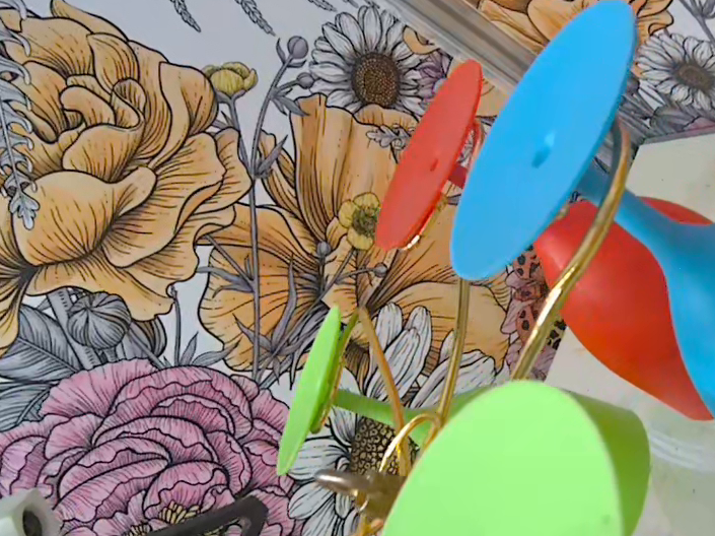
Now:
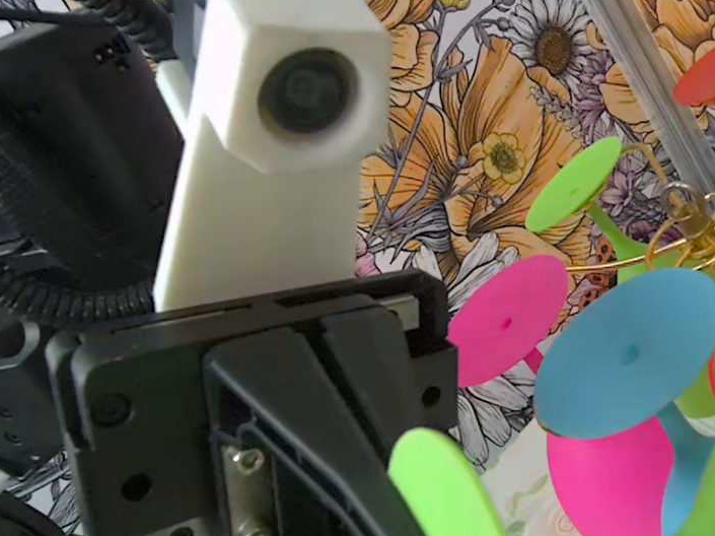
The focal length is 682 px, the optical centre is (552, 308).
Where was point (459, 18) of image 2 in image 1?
[253, 99]
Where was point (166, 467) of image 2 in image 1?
moved
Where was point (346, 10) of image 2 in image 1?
moved
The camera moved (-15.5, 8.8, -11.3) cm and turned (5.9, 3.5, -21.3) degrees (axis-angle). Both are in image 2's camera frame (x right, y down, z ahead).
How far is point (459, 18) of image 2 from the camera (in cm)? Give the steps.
Match in image 1: (253, 99)
Lens distortion: small, but non-square pixels can throw off triangulation
Depth by eye ≈ 80.6 cm
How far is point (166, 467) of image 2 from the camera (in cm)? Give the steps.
Match in image 1: it moved, so can't triangulate
Depth by eye ≈ 16.6 cm
